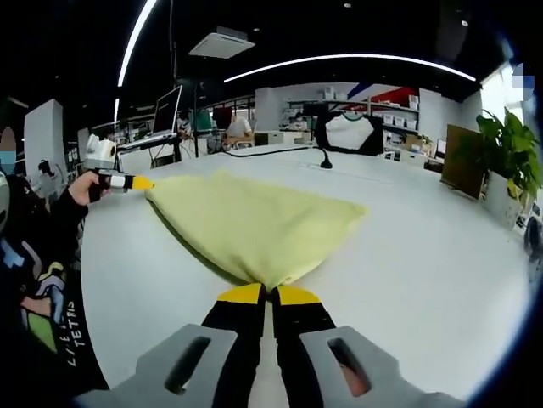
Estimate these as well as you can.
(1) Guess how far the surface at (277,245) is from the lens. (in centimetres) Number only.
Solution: 15.9
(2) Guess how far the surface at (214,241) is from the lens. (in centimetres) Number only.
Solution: 16.9
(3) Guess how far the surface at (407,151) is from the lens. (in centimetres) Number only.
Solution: 200.4
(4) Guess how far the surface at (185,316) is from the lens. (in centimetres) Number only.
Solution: 10.0
